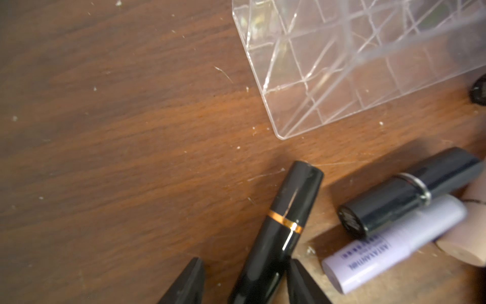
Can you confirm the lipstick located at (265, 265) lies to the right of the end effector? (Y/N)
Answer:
Y
